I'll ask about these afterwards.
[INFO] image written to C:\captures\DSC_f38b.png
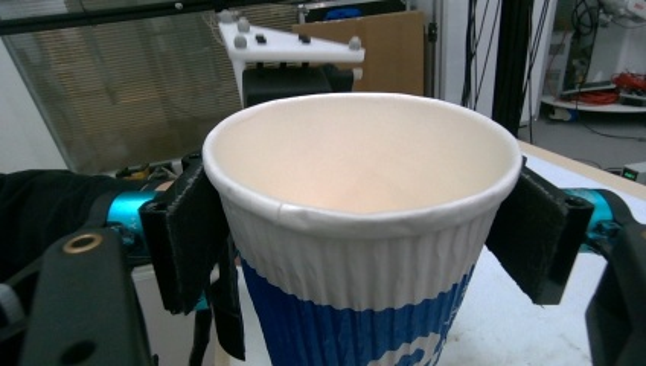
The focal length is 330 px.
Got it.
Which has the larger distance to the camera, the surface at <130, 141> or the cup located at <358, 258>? The surface at <130, 141>.
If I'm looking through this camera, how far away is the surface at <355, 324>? Roughly 0.07 m.
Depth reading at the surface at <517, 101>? Roughly 1.38 m.
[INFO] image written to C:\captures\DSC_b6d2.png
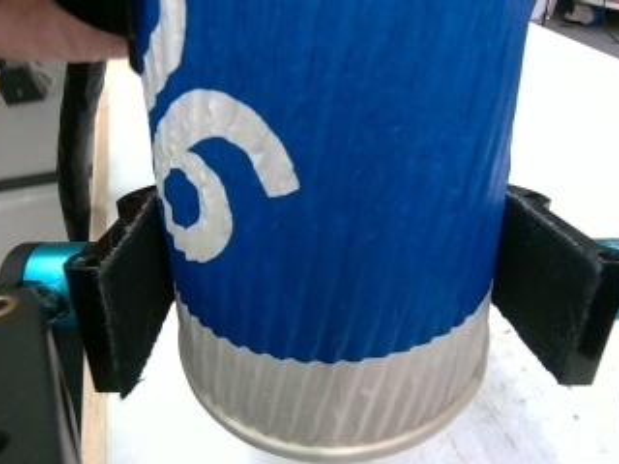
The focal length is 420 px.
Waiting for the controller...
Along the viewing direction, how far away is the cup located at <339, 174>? Roughly 0.06 m.
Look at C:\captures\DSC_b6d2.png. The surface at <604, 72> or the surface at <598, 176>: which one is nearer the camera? The surface at <598, 176>.
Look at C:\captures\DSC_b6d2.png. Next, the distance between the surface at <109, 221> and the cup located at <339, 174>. Roughly 0.27 m.
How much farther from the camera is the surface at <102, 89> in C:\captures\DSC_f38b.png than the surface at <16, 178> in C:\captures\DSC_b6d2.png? 0.60 m.
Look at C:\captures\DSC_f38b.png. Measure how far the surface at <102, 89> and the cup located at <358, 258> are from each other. Roughly 2.52 m.
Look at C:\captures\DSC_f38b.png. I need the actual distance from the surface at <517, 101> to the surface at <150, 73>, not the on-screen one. Roughly 2.10 m.
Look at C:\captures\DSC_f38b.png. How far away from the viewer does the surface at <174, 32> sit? Roughly 2.08 m.
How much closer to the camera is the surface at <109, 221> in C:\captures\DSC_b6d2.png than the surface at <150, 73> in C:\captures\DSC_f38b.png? 1.84 m.
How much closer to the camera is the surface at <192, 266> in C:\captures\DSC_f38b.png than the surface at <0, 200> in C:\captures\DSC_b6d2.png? 1.32 m.
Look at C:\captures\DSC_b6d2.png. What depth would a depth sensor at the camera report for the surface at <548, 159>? Roughly 0.33 m.
